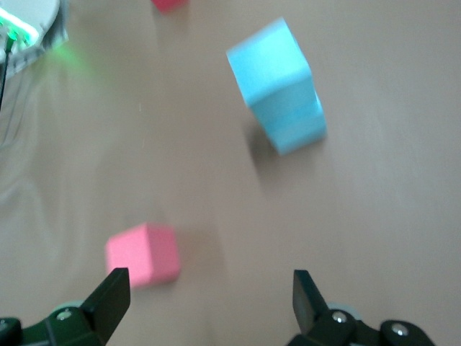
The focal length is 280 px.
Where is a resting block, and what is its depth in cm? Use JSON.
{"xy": [271, 70], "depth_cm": 24.2}
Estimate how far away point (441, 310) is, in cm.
25.5
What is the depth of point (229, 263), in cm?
34.1
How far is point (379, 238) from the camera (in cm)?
28.6
